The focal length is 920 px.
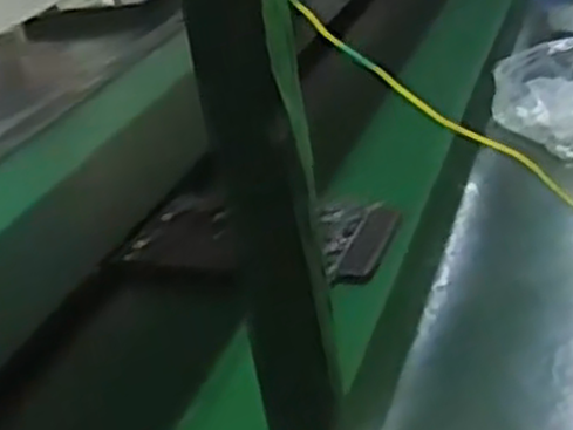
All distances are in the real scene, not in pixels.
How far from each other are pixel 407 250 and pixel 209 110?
1.650 feet

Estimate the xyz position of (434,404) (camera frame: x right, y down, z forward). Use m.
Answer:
(0.125, 0.162, 0.764)

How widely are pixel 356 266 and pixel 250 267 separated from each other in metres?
0.42

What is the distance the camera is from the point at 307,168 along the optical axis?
1.750 feet

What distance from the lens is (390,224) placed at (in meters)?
1.01

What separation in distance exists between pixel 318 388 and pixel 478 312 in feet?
1.10

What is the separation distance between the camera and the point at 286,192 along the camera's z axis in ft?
1.68

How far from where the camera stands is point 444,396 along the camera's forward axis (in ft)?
2.55

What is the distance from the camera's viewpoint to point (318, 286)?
56.0 cm

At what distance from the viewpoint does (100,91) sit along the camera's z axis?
1.48 m

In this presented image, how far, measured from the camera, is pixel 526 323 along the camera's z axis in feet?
2.73

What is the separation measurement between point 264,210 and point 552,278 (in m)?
0.45

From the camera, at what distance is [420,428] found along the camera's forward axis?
71.0 cm

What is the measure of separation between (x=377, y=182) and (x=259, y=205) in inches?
24.88

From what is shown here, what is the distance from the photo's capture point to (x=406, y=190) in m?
1.10

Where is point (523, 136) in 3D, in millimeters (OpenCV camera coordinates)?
(303, -101, 1155)

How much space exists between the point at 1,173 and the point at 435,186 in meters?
0.61

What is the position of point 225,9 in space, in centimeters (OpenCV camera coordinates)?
(-2.8, -10.1, 47.3)
